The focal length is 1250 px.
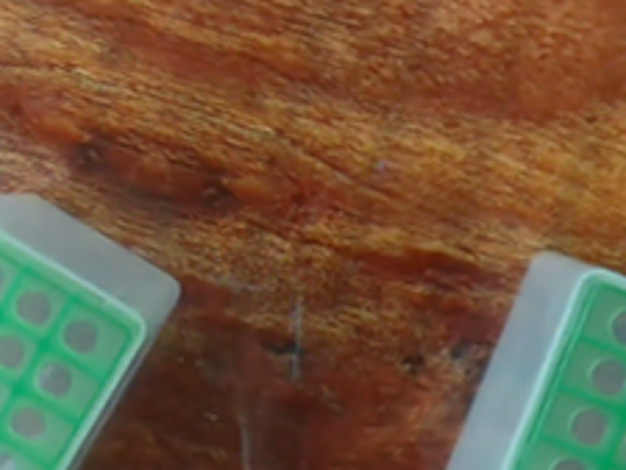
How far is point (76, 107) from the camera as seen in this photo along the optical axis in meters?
0.527

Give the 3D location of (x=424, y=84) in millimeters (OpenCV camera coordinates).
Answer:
(46, -62, 521)

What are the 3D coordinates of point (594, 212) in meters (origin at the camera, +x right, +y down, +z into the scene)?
(0.116, -0.009, 0.522)

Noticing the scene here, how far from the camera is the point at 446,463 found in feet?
1.747

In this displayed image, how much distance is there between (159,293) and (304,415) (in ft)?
0.290

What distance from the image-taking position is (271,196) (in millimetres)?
527

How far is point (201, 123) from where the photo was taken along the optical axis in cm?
52.5

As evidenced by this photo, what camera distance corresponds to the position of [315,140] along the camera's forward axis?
1.720 feet

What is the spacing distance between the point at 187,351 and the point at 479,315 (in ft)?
0.407

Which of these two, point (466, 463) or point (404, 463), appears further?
point (404, 463)

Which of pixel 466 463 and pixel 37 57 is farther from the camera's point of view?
pixel 37 57

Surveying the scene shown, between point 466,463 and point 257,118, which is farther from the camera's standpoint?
point 257,118

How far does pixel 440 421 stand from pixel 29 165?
205mm

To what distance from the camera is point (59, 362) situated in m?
0.398

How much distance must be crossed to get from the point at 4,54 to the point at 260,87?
10.9 centimetres

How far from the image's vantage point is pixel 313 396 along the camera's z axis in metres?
0.532

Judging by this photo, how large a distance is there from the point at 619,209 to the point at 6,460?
0.268 meters

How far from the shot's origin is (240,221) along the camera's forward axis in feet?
1.733

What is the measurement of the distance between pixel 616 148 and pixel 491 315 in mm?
86

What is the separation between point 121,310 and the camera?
0.400 m

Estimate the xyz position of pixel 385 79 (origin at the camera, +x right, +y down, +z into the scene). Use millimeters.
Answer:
(30, -65, 522)
